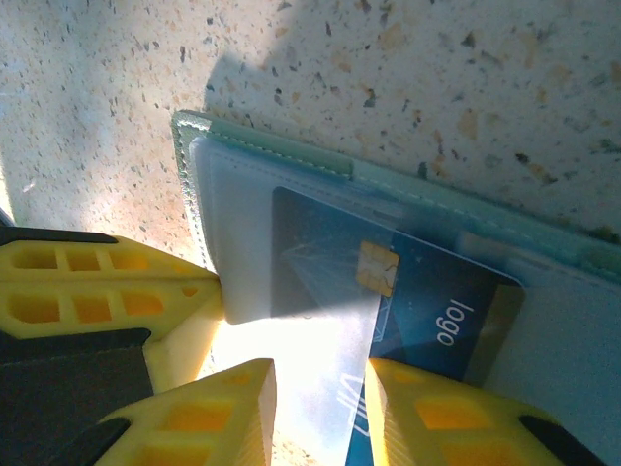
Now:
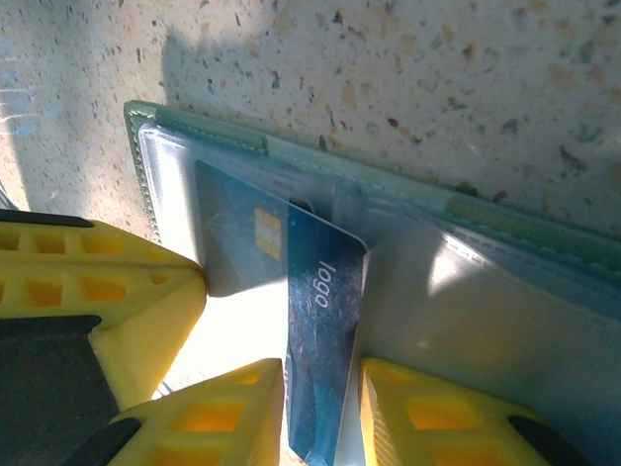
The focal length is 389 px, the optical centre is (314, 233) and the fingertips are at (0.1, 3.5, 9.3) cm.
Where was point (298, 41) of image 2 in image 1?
[409, 59]
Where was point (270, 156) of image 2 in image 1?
[356, 182]
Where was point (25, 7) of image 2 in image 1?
out of view
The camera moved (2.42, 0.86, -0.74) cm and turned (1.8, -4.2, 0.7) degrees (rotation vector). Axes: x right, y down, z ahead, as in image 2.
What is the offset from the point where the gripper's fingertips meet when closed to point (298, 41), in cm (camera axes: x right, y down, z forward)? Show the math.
In image 1: (409, 59)
Lens distortion: small
Corrected for the turn = (409, 59) rotated by (-1.8, 4.2, -0.7) degrees = (436, 69)
Shift in x = 436 - 298 = 138 px
Pixels from centre = 436 - 314 = 122 px
Depth = (focal length * move right - pixels from centre * move ahead) / shift = (389 * 2.42 - 122 * (-0.74)) / 138 = (941.38 - (-90.28)) / 138 = 1031.66 / 138 = 7.5 cm
Right of the camera = (x - centre x) * depth / focal length = (298 - 314) * 7.5 / 389 = -0.3 cm
Down from the camera = (y - centre y) * depth / focal length = (41 - 233) * 7.5 / 389 = -3.7 cm
Offset = (right, down, depth) - fingertips = (-0.3, -3.7, 7.5) - (0.1, 3.5, 9.3) = (-0.4, -7.2, -1.8) cm
If I closed now, would that point be between the fingertips? no
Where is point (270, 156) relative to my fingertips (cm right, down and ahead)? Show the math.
In image 1: (356, 182)
Lens distortion: small
Corrected for the turn = (356, 182) rotated by (-1.8, 4.2, -0.7) degrees = (384, 193)
Shift in x = 384 - 270 = 114 px
Pixels from centre = 384 - 314 = 70 px
Depth = (focal length * move right - pixels from centre * move ahead) / shift = (389 * 2.42 - 70 * (-0.74)) / 114 = (941.38 - (-51.8)) / 114 = 993.18 / 114 = 8.7 cm
Right of the camera = (x - centre x) * depth / focal length = (270 - 314) * 8.7 / 389 = -1.0 cm
Down from the camera = (y - centre y) * depth / focal length = (156 - 233) * 8.7 / 389 = -1.7 cm
Offset = (right, down, depth) - fingertips = (-1.0, -1.7, 8.7) - (0.1, 3.5, 9.3) = (-1.1, -5.2, -0.6) cm
If I closed now, would that point be between the fingertips? no
